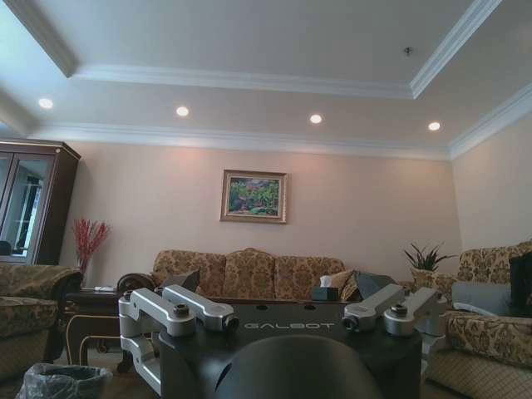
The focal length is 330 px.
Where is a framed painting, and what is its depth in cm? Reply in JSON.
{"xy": [254, 195], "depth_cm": 397.7}
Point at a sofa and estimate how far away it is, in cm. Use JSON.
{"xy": [249, 273], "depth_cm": 343.2}
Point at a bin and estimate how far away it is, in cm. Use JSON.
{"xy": [62, 382], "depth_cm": 98.9}
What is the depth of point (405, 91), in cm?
331.8
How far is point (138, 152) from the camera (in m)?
4.060
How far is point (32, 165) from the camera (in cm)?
352.5
